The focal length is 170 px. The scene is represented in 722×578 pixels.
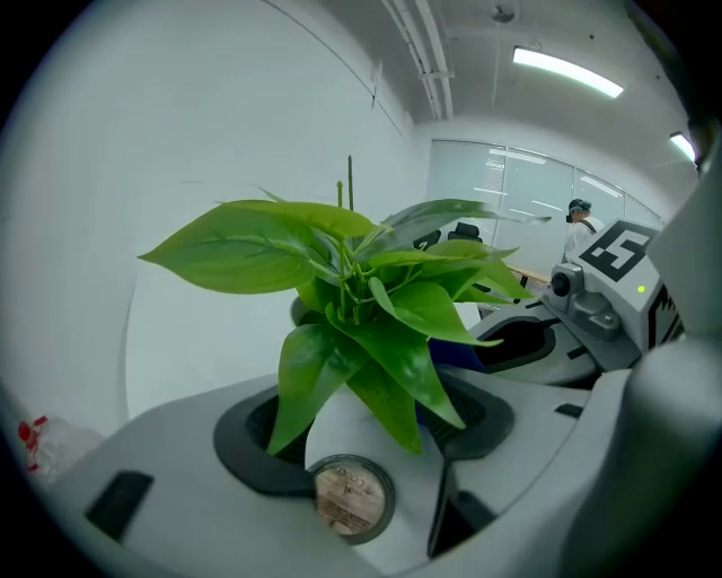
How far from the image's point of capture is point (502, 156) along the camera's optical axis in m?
1.46

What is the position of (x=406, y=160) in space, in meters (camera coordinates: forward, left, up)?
(1.813, -0.528, 1.609)

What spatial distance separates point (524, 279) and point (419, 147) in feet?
6.93

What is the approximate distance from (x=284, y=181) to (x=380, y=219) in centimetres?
111.7

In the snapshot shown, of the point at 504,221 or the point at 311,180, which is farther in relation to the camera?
the point at 504,221

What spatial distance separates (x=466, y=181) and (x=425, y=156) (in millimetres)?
634

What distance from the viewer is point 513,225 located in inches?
66.36

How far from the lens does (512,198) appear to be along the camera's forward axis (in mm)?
1586

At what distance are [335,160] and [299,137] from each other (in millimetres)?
307

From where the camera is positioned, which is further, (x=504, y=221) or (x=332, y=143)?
(x=504, y=221)

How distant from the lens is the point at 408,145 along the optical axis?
1.75 metres

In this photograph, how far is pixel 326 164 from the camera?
890 mm

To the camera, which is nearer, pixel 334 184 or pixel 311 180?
pixel 311 180

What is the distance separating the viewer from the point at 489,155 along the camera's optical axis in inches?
60.52

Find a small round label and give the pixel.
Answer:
[352, 497]

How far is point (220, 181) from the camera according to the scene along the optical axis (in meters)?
0.47

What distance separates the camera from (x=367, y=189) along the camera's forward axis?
1319 millimetres

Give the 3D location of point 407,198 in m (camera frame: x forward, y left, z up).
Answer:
(2.150, -0.596, 1.256)

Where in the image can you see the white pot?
(337, 441)
